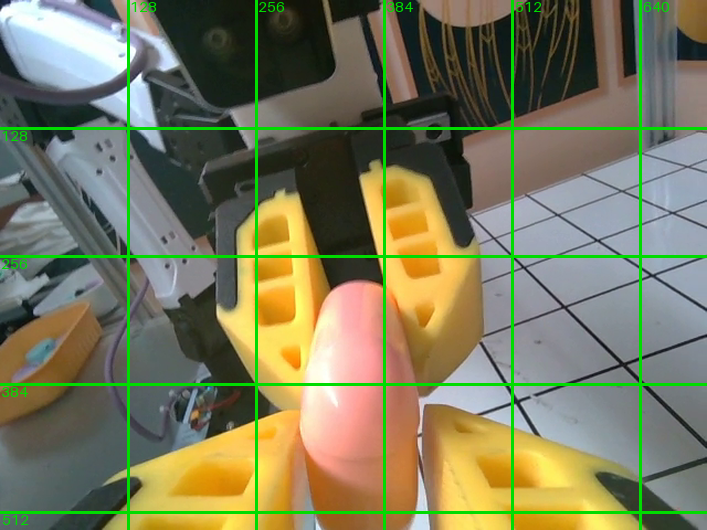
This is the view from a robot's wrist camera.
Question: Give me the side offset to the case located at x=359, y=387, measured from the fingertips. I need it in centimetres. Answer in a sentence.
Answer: The arm's lateral step to align the jaws with the case located at x=359, y=387 is 0.1 centimeters to the left.

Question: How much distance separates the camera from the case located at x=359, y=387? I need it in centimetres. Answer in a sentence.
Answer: In camera coordinates, the case located at x=359, y=387 has a depth of 7.4 centimeters.

